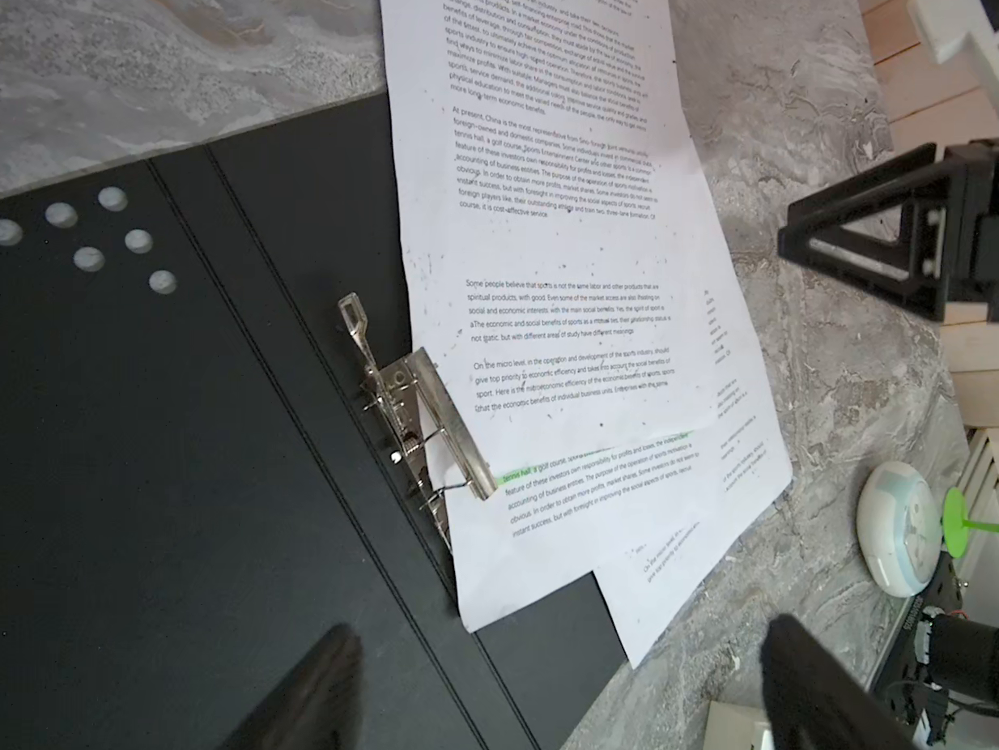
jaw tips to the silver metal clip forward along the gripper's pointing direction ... 13.9 centimetres
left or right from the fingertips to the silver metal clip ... left
